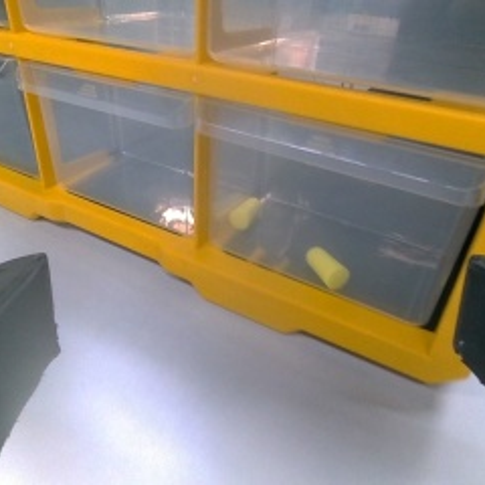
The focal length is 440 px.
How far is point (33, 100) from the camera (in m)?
0.255
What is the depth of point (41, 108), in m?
0.258
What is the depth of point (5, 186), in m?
0.297
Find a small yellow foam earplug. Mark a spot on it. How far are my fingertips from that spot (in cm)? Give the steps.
Where the fingertips would meet: at (248, 267), depth ≈ 11.2 cm
Small yellow foam earplug: at (328, 267), depth ≈ 20.1 cm
Ahead = object depth − fingertip depth = 20.1 − 11.2 = 8.9 cm
Right of the fingertips ≈ 4.4 cm
Down from the fingertips ≈ 0.5 cm
Total distance = √(ahead² + right² + down²) = √(8.9² + 4.4² + 0.5²) = 9.9 cm
